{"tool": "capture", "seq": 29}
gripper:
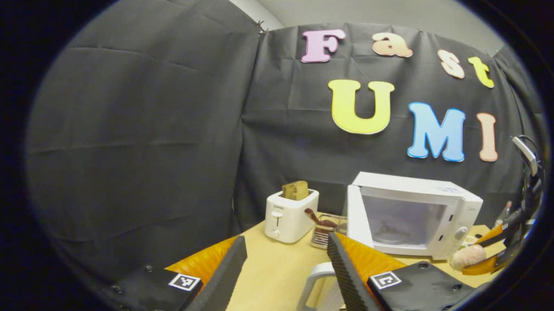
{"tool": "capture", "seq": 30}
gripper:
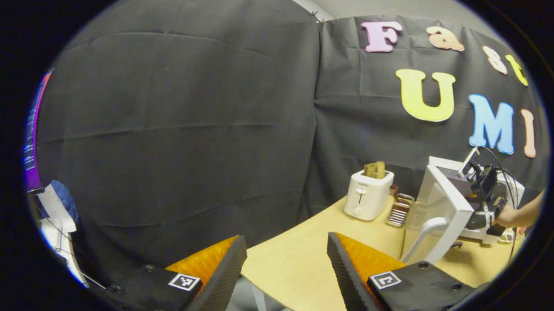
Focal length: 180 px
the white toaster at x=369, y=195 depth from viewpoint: 534 mm
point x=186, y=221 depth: 601 mm
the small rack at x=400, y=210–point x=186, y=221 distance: 819 mm
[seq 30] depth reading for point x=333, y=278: 294 mm
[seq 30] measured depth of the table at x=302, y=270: 332 mm
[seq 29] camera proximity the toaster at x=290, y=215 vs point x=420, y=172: the toaster at x=290, y=215
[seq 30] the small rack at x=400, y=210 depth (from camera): 483 mm
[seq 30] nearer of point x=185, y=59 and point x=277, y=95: point x=185, y=59
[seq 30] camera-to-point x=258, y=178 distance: 819 mm
